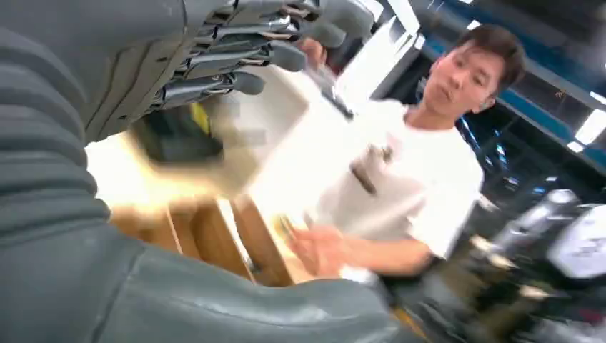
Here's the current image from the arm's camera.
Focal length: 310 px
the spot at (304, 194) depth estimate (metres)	0.660
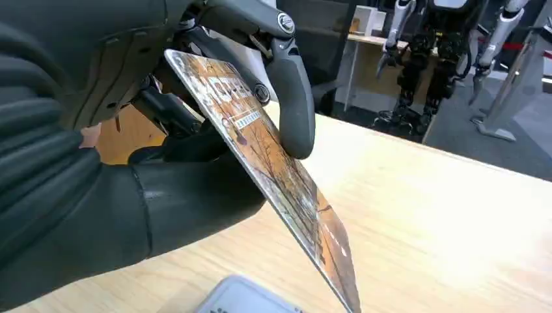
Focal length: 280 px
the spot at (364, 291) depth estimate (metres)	0.234
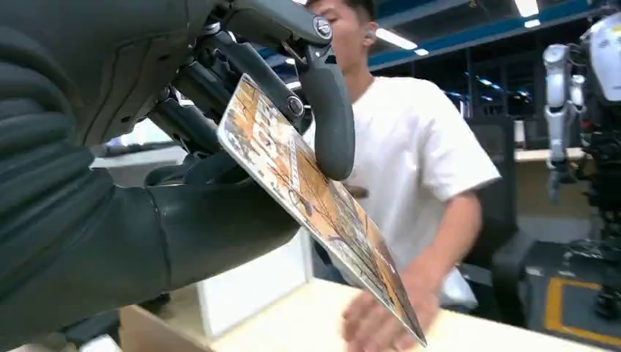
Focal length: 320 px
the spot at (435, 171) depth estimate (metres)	0.668
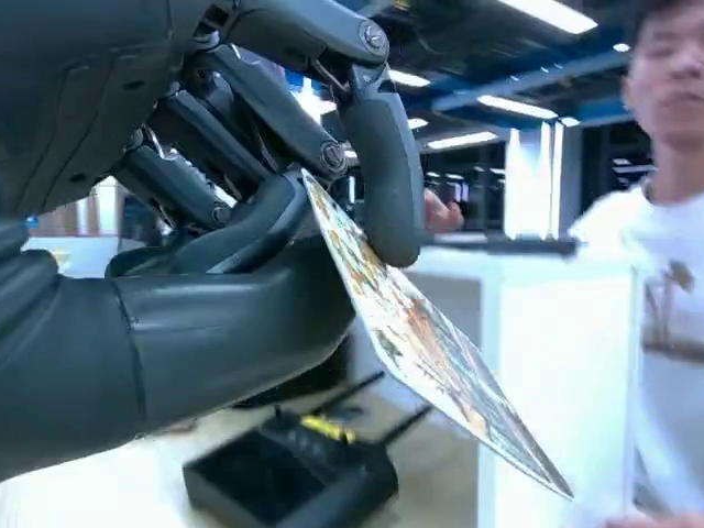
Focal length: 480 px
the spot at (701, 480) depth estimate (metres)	0.612
